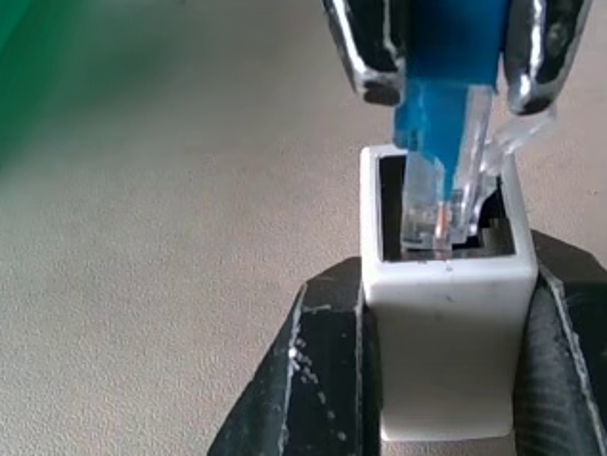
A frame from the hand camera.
[INFO] d(the spot at (324, 282), the white coupler at pixel (443, 326)): 1.4cm
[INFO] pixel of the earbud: earbud not found
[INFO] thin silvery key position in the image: not in this picture
